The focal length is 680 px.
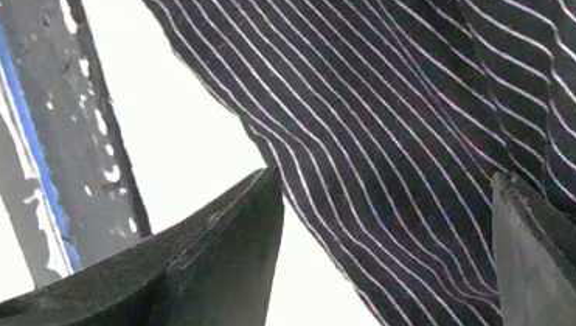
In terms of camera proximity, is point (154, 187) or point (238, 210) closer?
point (238, 210)

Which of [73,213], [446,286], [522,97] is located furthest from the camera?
[73,213]

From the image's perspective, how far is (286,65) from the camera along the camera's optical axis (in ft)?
0.567

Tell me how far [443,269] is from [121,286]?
90mm

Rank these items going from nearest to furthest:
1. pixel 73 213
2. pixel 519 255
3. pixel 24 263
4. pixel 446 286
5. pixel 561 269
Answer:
1. pixel 561 269
2. pixel 519 255
3. pixel 446 286
4. pixel 73 213
5. pixel 24 263

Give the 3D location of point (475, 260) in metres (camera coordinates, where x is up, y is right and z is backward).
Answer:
(-0.022, 0.043, -0.153)

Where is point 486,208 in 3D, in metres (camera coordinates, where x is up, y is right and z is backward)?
(-0.011, 0.045, -0.149)

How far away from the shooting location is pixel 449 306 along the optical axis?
0.514 ft

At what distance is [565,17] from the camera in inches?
4.57

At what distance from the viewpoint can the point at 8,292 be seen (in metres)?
0.413

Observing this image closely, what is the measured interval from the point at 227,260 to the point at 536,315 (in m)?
0.048

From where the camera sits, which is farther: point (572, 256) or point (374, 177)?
point (374, 177)

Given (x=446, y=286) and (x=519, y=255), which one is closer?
(x=519, y=255)

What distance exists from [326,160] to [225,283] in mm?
66

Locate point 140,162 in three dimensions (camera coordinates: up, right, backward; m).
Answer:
(0.001, -0.052, -0.261)

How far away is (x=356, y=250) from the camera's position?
0.170 meters

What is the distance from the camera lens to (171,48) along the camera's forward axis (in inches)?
7.95

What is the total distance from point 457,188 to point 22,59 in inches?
8.28

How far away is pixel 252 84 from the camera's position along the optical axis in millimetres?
183

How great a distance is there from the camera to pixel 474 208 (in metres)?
0.151

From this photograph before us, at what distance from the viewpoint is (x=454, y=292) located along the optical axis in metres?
0.156

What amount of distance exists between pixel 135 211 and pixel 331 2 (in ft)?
0.493

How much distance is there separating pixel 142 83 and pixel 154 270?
15.5cm
